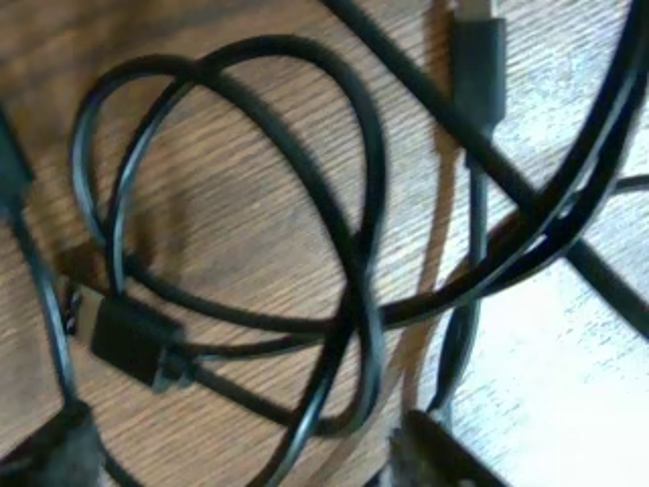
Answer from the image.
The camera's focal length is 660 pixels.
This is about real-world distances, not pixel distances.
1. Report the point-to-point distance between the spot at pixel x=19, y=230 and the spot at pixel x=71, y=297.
It comes to 1.8 centimetres.
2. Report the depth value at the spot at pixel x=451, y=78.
It's roughly 15.5 centimetres from the lens.
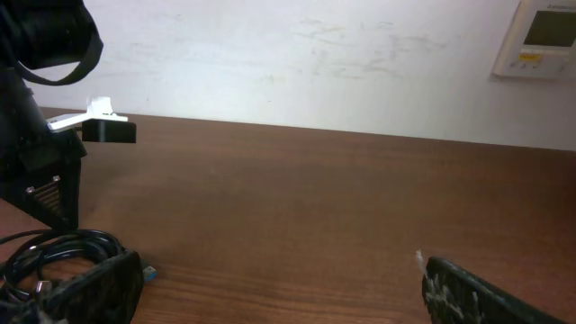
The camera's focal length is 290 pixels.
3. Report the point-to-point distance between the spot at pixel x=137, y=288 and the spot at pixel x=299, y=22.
It comes to 52.6 centimetres.
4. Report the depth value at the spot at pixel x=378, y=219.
It's roughly 37.8 centimetres from the lens.
